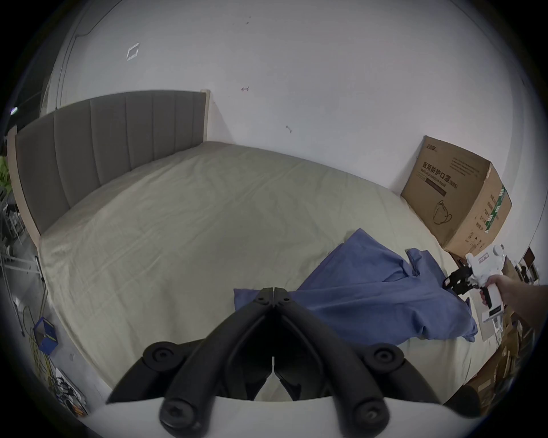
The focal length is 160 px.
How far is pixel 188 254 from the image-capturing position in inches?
10.50

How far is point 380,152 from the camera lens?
86.7 centimetres

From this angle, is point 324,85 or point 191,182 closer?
point 191,182

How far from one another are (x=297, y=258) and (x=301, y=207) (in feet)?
0.657

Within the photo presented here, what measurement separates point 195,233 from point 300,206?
1.003 ft

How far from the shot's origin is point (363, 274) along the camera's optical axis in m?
0.298

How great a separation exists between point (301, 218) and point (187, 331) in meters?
0.361

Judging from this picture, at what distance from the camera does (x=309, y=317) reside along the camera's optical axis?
0.229 feet

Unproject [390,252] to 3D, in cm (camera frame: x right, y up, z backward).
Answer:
(30.2, -8.6, -34.5)

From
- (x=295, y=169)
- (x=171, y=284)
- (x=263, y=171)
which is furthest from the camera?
(x=295, y=169)

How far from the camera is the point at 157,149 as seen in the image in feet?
2.015

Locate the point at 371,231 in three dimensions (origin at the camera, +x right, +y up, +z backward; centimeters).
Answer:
(30.2, -3.8, -44.8)

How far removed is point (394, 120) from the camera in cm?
71.5

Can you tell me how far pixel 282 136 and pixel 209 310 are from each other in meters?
1.026

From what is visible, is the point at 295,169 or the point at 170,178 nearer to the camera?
the point at 170,178

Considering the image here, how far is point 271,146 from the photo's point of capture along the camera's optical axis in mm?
1010

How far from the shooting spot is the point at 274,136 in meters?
0.969

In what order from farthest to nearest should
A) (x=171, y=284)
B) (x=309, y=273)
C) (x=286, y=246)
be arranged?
(x=286, y=246), (x=309, y=273), (x=171, y=284)

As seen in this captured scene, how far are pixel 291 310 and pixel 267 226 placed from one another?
30.1 centimetres

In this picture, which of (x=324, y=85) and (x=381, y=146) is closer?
(x=324, y=85)

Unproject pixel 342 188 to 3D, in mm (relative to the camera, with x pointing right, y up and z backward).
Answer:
(309, 142, -690)

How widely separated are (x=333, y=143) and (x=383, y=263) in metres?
0.844

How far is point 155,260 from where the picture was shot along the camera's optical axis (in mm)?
236
